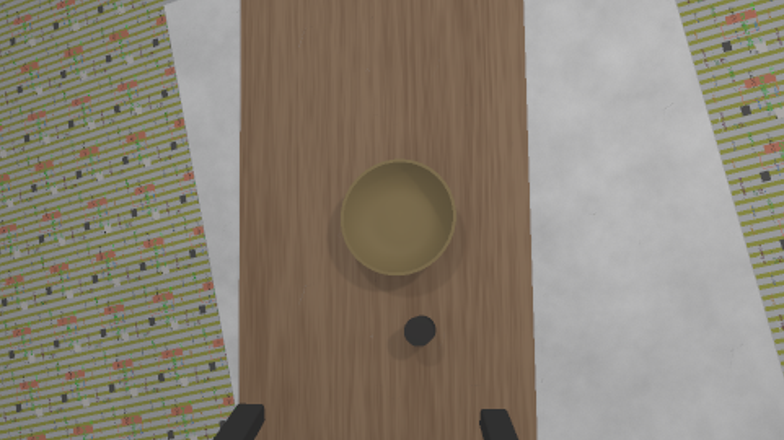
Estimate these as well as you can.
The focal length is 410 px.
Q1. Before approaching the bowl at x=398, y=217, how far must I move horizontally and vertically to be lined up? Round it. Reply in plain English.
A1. 0.00 m right and 0.03 m up should do it.

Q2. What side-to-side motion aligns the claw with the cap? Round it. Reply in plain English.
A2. 0.02 m right or so.

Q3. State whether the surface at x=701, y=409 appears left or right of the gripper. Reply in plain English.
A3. Right, no doubt.

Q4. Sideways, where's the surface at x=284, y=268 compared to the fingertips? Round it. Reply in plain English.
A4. Something like 0.12 m left.

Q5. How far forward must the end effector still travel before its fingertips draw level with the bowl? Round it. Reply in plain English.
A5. The bowl is 0.29 m ahead.

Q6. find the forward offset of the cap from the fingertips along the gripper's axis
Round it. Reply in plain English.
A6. Looks like 0.23 m.

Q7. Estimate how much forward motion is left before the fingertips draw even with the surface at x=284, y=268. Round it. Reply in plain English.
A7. Estimated 0.30 m.

